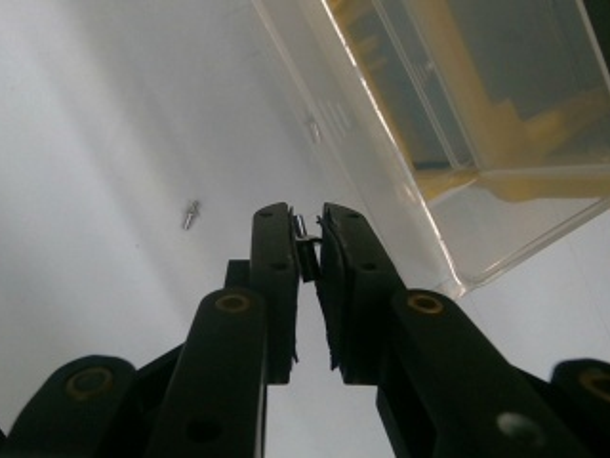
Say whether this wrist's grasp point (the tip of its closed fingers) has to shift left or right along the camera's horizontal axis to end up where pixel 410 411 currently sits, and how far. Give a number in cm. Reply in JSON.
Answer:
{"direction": "right", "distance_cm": 1.7}

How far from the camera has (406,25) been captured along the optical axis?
201mm

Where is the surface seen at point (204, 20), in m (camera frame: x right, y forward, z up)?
(-0.069, 0.278, 0.143)

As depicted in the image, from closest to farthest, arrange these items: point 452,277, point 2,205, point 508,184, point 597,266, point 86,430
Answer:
point 86,430
point 508,184
point 2,205
point 452,277
point 597,266

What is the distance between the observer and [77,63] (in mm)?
260

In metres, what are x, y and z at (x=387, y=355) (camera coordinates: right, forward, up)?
(0.015, 0.077, -0.023)

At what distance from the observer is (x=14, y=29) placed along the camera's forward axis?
9.78 inches

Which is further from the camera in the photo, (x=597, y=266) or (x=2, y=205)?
(x=597, y=266)

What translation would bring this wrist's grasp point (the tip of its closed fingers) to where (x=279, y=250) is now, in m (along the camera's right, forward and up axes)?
(-0.005, -0.027, 0.002)

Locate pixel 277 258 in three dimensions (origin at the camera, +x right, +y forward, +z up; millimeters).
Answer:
(-6, 84, -6)

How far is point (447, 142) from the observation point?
0.744 ft

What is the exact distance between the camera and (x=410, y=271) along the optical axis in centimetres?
33.6

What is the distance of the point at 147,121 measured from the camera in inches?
10.82

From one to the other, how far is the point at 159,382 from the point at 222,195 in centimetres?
23.4

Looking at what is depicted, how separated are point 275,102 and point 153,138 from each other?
8.9 centimetres

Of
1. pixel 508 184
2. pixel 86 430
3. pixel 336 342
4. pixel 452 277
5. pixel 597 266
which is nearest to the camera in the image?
pixel 86 430

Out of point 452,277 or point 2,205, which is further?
point 452,277

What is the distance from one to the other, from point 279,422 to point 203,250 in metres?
0.148

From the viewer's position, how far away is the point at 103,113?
0.267 meters

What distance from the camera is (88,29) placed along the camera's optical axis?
0.853 feet

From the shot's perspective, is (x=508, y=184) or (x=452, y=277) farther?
(x=452, y=277)

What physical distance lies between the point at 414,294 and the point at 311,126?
243mm

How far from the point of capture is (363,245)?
90mm

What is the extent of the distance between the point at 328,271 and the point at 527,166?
0.141m

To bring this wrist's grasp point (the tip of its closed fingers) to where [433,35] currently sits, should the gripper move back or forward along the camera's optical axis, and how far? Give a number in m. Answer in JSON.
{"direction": "forward", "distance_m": 0.081}

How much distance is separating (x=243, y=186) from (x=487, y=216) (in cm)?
19.9

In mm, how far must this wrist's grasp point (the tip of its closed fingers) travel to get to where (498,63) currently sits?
141
